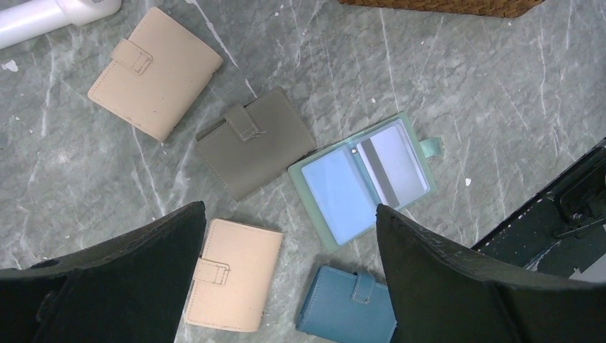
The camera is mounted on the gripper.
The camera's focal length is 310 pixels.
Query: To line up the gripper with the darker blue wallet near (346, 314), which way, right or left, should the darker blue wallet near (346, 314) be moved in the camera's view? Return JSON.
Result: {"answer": "left"}
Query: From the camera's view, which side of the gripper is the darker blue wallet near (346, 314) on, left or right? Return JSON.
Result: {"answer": "right"}
